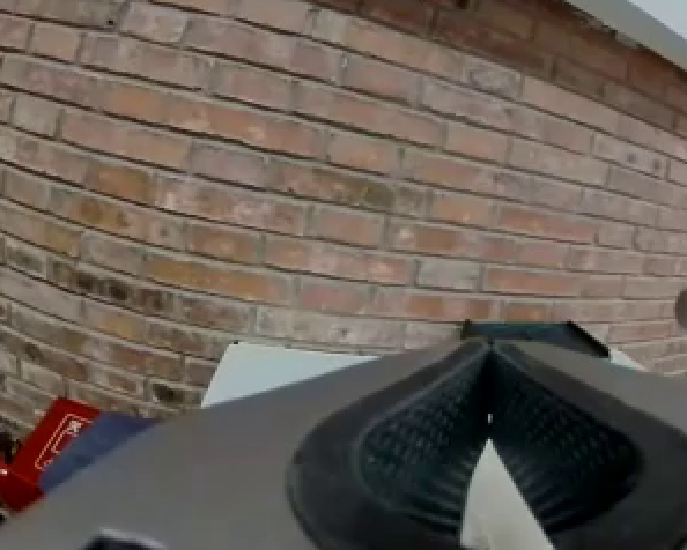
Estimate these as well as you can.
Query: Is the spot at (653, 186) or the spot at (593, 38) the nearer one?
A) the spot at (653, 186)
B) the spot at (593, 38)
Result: B
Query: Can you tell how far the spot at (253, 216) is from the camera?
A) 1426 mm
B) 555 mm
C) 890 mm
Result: B
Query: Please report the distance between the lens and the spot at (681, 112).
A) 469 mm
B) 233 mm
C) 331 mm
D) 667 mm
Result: A
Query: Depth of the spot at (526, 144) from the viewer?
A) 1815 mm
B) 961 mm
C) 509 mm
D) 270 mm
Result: C
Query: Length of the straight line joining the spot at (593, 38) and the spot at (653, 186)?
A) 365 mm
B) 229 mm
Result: A
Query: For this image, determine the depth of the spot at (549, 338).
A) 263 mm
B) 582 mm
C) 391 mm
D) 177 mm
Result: B
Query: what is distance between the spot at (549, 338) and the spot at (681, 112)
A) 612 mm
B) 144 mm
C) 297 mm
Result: A
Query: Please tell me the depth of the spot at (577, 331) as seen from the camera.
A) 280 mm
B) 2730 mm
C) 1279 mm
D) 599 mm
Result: D
